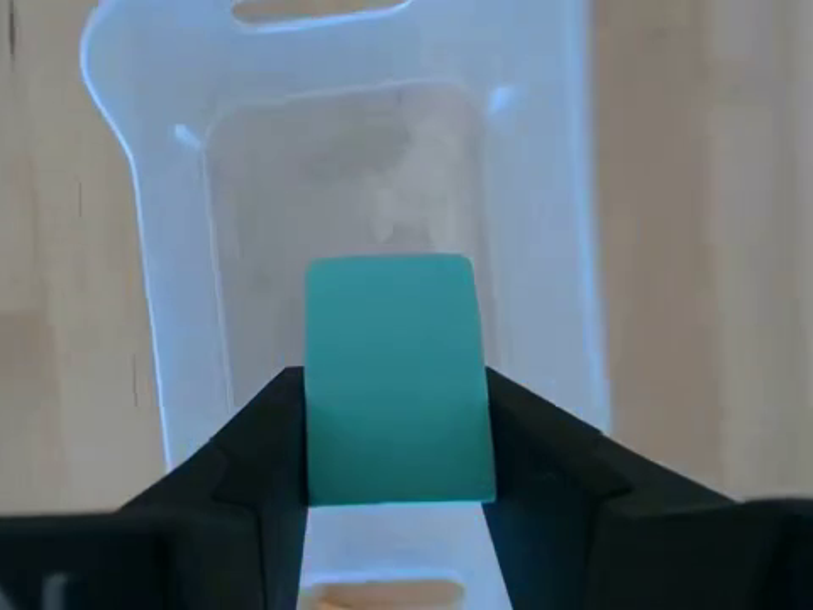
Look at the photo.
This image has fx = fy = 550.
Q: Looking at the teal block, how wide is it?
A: 2.8 centimetres
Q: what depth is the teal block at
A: 8.6 centimetres
